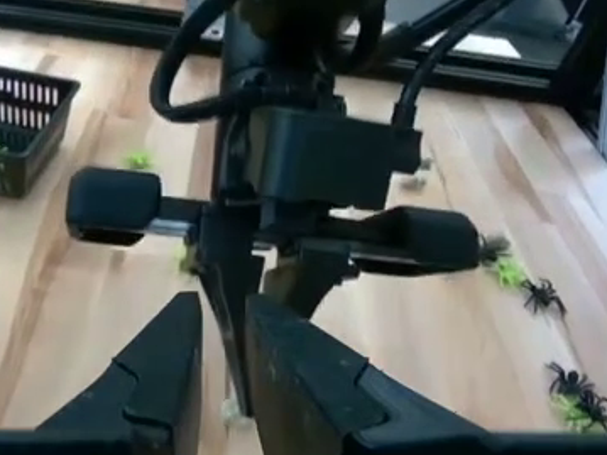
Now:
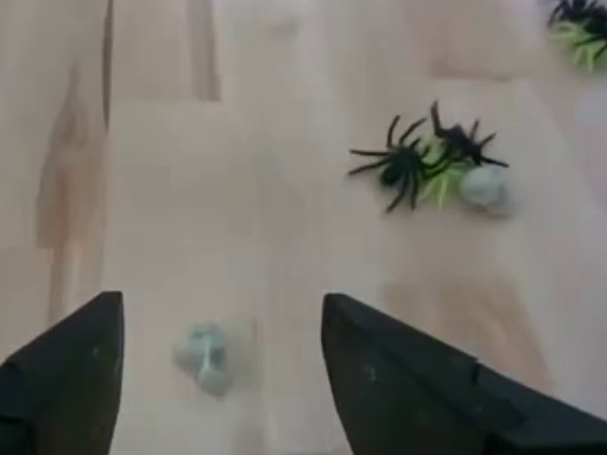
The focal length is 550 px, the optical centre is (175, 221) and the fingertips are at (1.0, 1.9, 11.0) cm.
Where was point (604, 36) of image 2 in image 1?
[590, 415]
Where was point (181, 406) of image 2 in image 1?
out of view
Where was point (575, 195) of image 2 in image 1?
out of view
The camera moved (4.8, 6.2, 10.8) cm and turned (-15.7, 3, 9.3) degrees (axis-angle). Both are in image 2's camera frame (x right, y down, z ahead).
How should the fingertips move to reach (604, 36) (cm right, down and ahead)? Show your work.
In image 1: (590, 415)
Lens distortion: small
Corrected for the turn = (590, 415) rotated by (15.7, -3, -9.3) degrees = (544, 193)
Shift in y = 193 − 36 = 157 px
Pixels from centre = 193 − 221 = -28 px
Depth = (focal length × move down − pixels from centre × move ahead) ÷ shift = (550 × 6.2 − (-28) × 10.8) ÷ 157 = (3410 − (-302.4)) ÷ 157 = 3712.4 ÷ 157 = 23.6 cm
Right of the camera ≈ 18.7 cm
Down from the camera ≈ -8.1 cm
Offset = (right, down, depth) − fingertips = (18.7, -8.1, 23.6) − (1.0, 1.9, 11.0) = (17.7, -10.0, 12.6) cm
Between the fingers? no
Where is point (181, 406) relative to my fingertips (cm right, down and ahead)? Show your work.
In image 1: out of view, so can't triangulate
Depth by eye ≈ 15.0 cm
Right of the camera = (x − centre x) × depth ÷ focal length = (181 − 175) × 15.0 ÷ 550 = 0.2 cm
Down from the camera = (y − centre y) × depth ÷ focal length = (406 − 221) × 15.0 ÷ 550 = 5.0 cm
Offset = (right, down, depth) − fingertips = (0.2, 5.0, 15.0) − (1.0, 1.9, 11.0) = (-0.8, 3.1, 4.0) cm
Between the fingers? no
